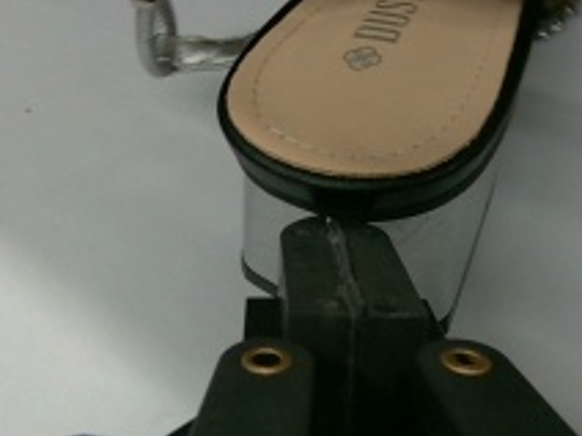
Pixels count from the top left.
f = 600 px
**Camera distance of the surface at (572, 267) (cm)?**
16.0 cm.

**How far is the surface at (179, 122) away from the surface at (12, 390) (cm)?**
10.0 cm.

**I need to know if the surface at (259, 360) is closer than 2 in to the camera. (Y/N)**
N.

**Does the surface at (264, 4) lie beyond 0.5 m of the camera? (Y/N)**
N.

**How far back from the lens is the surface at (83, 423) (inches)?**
6.1 in.

